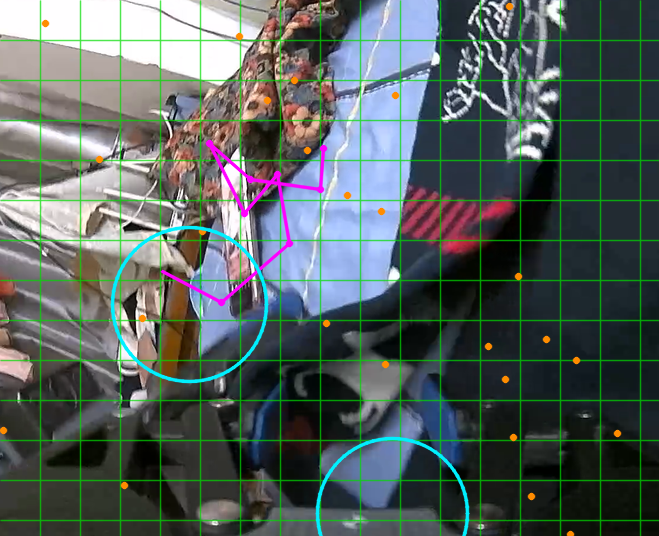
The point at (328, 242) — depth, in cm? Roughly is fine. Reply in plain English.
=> 34 centimeters from the camera.
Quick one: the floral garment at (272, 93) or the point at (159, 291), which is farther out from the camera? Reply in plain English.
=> The point at (159, 291).
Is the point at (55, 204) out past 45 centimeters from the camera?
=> Yes
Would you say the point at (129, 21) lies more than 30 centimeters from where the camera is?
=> Yes
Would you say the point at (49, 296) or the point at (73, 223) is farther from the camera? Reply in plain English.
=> The more distant is the point at (49, 296).
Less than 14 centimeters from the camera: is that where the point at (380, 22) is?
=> No
